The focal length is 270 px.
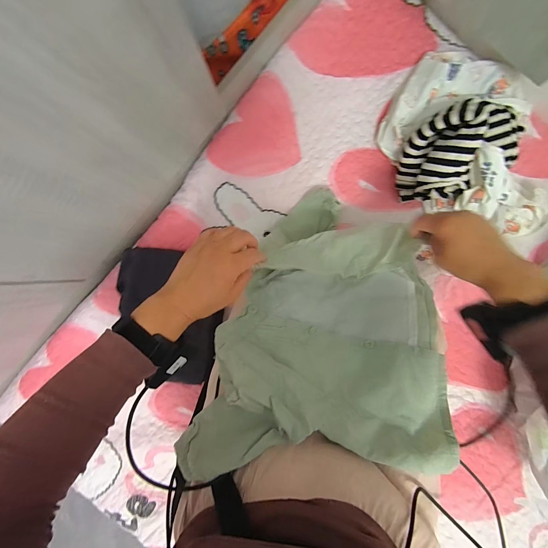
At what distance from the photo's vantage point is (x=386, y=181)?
54.2cm

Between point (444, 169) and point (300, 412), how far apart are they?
438 mm

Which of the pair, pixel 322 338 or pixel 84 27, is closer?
pixel 84 27

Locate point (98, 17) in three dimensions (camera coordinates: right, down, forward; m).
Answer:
(-0.150, -0.220, 0.235)

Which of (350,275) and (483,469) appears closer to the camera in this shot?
(350,275)

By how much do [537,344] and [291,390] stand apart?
26.4 cm

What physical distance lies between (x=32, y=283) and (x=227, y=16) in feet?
1.694

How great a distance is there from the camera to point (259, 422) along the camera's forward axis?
0.369 m

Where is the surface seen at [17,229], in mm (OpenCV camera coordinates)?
(-302, -52, 321)

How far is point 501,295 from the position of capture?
277 millimetres

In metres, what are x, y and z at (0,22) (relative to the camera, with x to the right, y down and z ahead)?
(-0.192, -0.176, 0.192)

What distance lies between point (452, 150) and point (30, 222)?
60.9 cm

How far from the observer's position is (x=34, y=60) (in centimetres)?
22.2

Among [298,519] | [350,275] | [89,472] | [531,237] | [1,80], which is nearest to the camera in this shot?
[1,80]

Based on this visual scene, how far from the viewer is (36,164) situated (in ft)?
0.930

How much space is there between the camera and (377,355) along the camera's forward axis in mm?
422

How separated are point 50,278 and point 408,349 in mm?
556

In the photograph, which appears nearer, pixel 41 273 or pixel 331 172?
pixel 41 273

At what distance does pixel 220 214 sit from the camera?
55.7 centimetres

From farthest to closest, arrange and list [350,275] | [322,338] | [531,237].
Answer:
1. [531,237]
2. [322,338]
3. [350,275]

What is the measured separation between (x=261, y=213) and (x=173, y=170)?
0.175m

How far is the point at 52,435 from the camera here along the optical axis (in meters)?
0.228

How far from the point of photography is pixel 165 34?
0.288m
